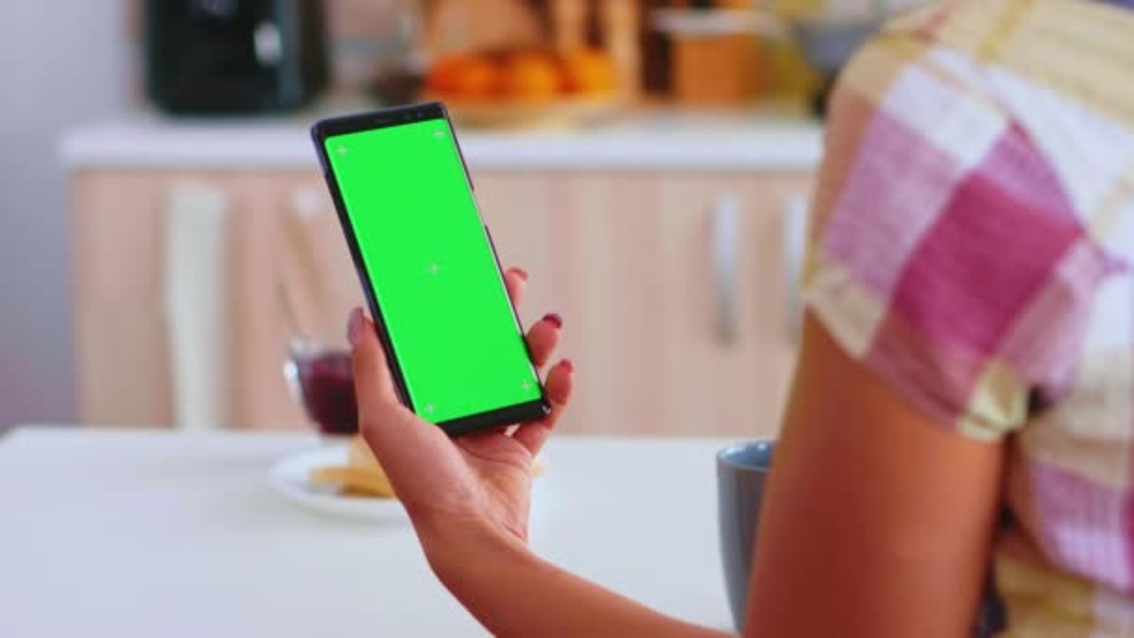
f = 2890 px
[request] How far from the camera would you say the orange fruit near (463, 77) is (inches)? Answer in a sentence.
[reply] From the viewpoint of this photo, the orange fruit near (463, 77) is 117.5 in away.
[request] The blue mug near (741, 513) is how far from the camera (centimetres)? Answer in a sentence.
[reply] The blue mug near (741, 513) lies at roughly 169.0 cm from the camera.
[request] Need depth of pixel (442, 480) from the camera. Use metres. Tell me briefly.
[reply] Along the camera's viewing axis, pixel (442, 480) is 1.611 m out.
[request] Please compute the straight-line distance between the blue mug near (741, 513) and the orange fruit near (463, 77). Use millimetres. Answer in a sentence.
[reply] A straight line from the blue mug near (741, 513) to the orange fruit near (463, 77) would be 1361 mm long.
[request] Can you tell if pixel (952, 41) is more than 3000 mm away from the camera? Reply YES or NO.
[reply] NO
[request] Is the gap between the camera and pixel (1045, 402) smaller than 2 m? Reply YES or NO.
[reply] YES
